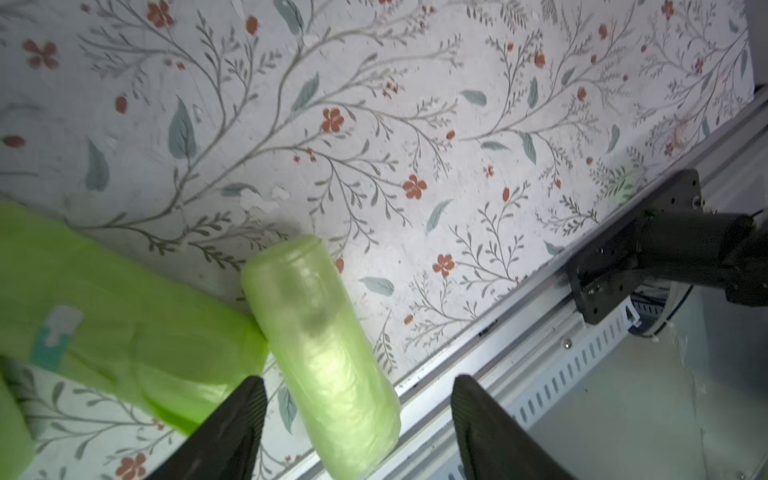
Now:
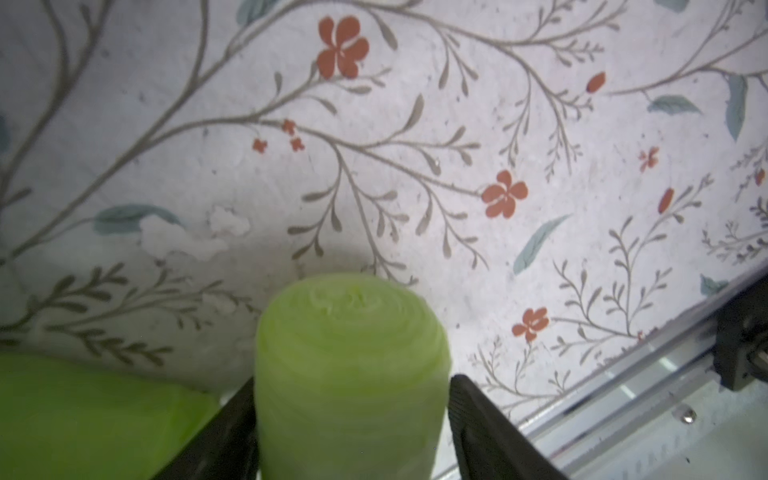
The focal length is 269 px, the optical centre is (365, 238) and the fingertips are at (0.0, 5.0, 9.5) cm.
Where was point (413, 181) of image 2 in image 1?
[367, 177]
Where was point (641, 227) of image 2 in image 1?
[496, 208]
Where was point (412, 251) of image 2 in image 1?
[369, 214]
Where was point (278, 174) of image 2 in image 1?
[304, 172]
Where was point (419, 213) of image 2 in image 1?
[371, 194]
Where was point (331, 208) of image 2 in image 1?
[328, 189]
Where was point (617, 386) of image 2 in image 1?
[512, 317]
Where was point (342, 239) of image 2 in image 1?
[333, 205]
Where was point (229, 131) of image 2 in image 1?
[284, 152]
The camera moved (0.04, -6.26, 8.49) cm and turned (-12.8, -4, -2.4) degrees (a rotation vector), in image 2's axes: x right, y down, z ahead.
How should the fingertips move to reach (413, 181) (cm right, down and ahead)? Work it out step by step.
Same point in image 1: (367, 177)
Lens distortion: small, but non-square pixels can throw off triangulation
Estimated depth ≈ 9.2 cm
Right of the camera ≈ 1.6 cm
Down from the camera ≈ -1.8 cm
From the fingertips = (right, down, depth) − fingertips = (1.6, -1.8, 9.2) − (0.0, 5.0, 9.5) = (1.6, -6.8, -0.3) cm
Between the fingers? no
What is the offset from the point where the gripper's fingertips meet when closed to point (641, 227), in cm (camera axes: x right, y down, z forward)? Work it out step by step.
Same point in image 1: (496, 208)
Lens distortion: small
Without the rotation = (496, 208) rotated by (12.8, 4, 2.4) degrees = (530, 149)
Disparity in x = 530 − 641 = -111 px
Pixels from centre = 530 − 365 = 165 px
Depth = (focal length × move right − pixels from centre × move ahead) / disparity = (269 × 0.04 − 165 × 8.49) / (-111) = (10.76 − 1400.85) / (-111) = -1390.09 / (-111) = 12.5 cm
Right of the camera = (x − centre x) × depth / focal length = (641 − 365) × 12.5 / 269 = 12.8 cm
Down from the camera = (y − centre y) × depth / focal length = (227 − 238) × 12.5 / 269 = -0.5 cm
From the fingertips = (right, down, depth) − fingertips = (12.8, -0.5, 12.5) − (0.0, 5.0, 9.5) = (12.8, -5.5, 3.0) cm
Between the fingers? no
